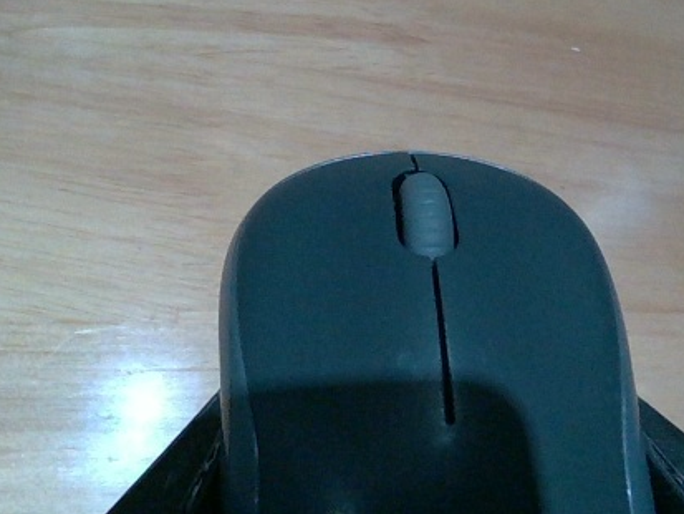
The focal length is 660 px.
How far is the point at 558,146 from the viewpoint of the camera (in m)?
0.200

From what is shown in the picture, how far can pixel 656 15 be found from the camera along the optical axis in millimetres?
253

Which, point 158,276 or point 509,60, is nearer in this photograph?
point 158,276

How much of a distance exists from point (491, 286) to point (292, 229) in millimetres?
29

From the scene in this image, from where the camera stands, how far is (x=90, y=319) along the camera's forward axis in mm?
139

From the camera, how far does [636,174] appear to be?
200 millimetres

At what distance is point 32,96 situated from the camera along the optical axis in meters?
0.169

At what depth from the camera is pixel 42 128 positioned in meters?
0.164

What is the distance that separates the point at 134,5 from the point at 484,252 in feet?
0.501

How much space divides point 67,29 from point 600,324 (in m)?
0.165

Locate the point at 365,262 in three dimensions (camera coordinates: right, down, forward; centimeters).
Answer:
(0.3, 0.1, 8.8)

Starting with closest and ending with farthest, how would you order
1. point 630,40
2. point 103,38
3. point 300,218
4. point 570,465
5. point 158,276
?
point 570,465, point 300,218, point 158,276, point 103,38, point 630,40

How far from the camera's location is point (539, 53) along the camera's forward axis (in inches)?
8.82

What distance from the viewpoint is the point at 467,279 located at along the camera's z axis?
8.6 cm

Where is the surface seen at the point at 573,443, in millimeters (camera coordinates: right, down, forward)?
(27, 22, 75)

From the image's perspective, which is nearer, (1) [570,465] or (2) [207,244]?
(1) [570,465]

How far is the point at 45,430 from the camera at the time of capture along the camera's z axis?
125mm

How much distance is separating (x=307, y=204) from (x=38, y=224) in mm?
80

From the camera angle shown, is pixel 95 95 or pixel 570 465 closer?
pixel 570 465

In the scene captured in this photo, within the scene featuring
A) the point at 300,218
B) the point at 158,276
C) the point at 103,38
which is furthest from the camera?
the point at 103,38

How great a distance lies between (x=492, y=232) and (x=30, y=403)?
0.093m

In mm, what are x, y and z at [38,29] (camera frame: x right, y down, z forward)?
(-83, -62, 183)
